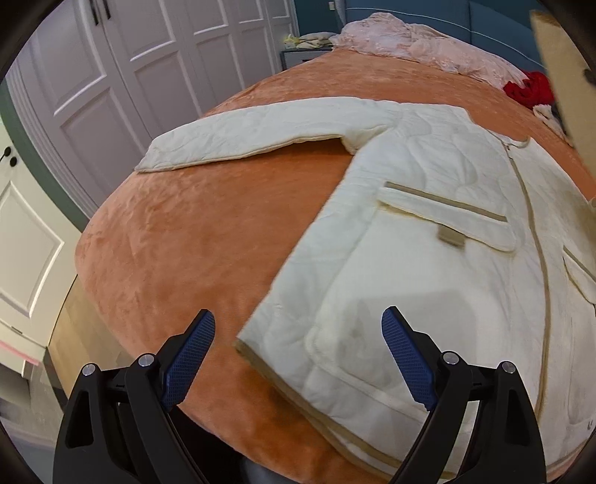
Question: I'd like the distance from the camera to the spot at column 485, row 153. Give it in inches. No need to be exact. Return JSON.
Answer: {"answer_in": 10}

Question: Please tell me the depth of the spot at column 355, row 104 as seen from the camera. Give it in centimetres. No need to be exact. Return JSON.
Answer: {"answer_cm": 34}

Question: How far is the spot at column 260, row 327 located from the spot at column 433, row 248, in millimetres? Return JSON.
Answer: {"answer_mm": 156}

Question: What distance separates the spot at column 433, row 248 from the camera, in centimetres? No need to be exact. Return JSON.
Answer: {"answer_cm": 18}

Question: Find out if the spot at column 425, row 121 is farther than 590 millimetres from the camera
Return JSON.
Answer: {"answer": false}

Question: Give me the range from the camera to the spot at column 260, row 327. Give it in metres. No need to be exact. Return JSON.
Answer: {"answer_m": 0.15}

